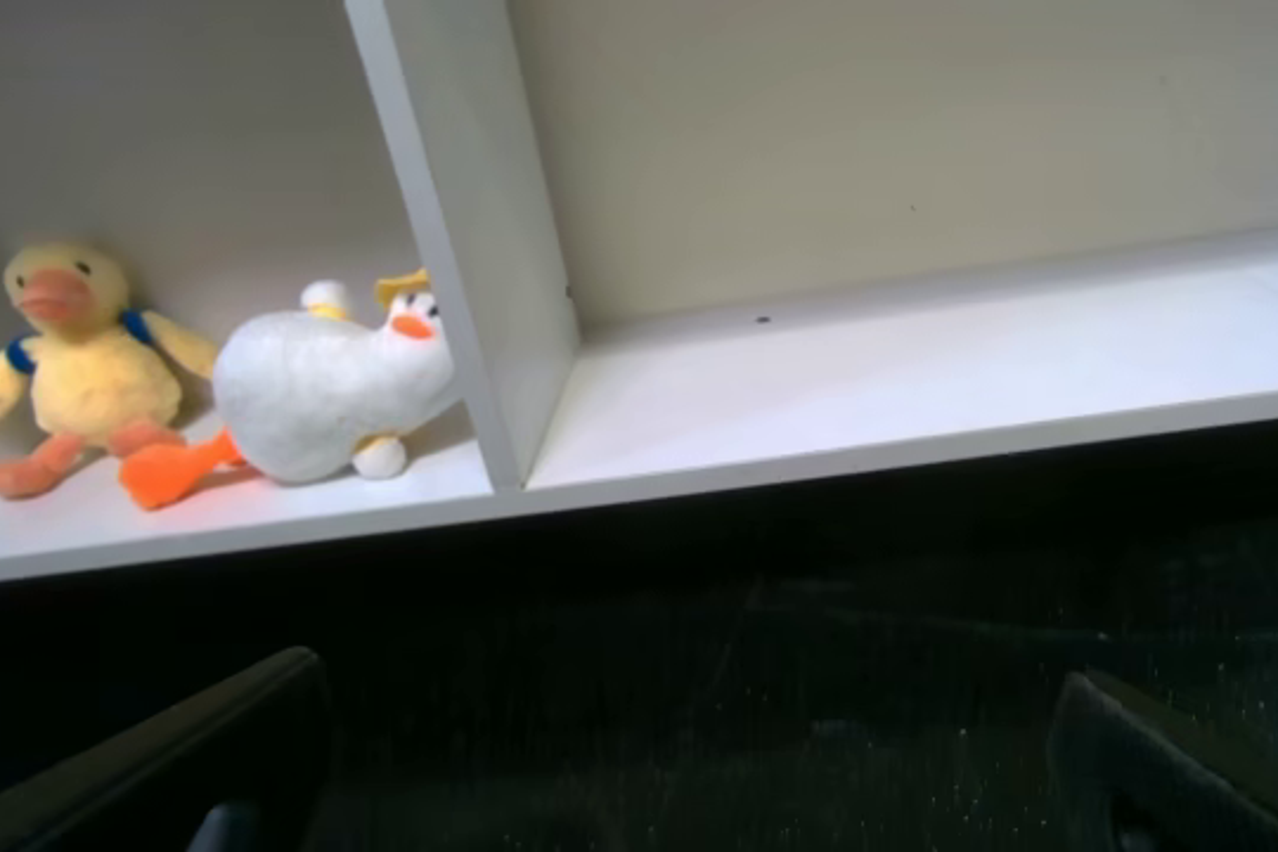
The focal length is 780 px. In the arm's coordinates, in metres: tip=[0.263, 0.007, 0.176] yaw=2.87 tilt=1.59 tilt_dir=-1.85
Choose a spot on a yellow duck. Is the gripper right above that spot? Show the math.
Yellow duck: pixel (67, 356)
Spot straight below the gripper: below the image
Gap right in the image ≈ -0.339 m
Gap up in the image ≈ 0.290 m
Image right, in the arm's axes = (cos(yaw), sin(yaw)) = (cos(2.87), sin(2.87)) = (-0.963, 0.268)
Image up, in the arm's axes = (-sin(yaw), cos(yaw)) = (-0.268, -0.963)
Move = gap right · image right + gap up · image up = -0.339 · (-0.963, 0.268) + 0.290 · (-0.268, -0.963) = (0.249, -0.370) m
Target = tip + move = (0.263, 0.007) + (0.249, -0.370) = (0.512, -0.363) m
Length of the move = √(0.249² + (-0.370)²) = 0.446 m
Lined up (within 0.02 m)? 0.446 ≥ 0.02, so no
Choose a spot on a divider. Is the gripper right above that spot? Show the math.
Divider: pixel (481, 237)
Spot straight below the gripper: below the image
Gap right in the image ≈ -0.090 m
Gap up in the image ≈ 0.232 m
Image right, in the arm's axes = (cos(yaw), sin(yaw)) = (cos(2.87), sin(2.87)) = (-0.963, 0.268)
Image up, in the arm's axes = (-sin(yaw), cos(yaw)) = (-0.268, -0.963)
Move = gap right · image right + gap up · image up = -0.090 · (-0.963, 0.268) + 0.232 · (-0.268, -0.963) = (0.024, -0.248) m
Target = tip + move = (0.263, 0.007) + (0.024, -0.248) = (0.287, -0.241) m
Length of the move = √(0.024² + (-0.248)²) = 0.249 m
Lined up (within 0.02 m)? 0.249 ≥ 0.02, so no
